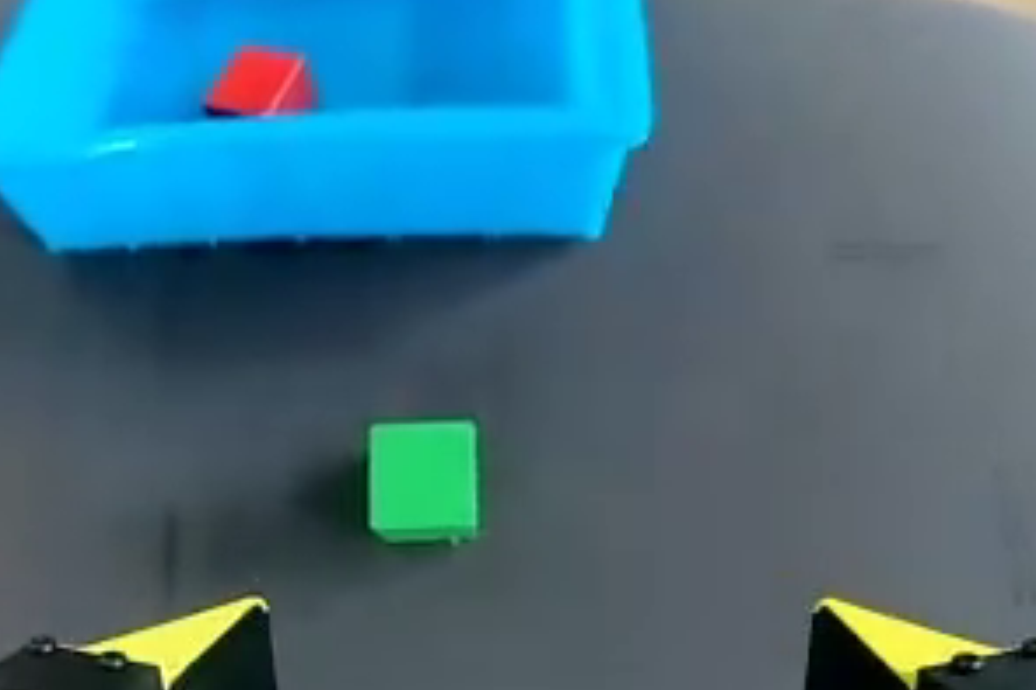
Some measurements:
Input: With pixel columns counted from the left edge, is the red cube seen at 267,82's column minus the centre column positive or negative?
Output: negative
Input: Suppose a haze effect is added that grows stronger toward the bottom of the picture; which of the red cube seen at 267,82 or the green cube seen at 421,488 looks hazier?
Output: the green cube
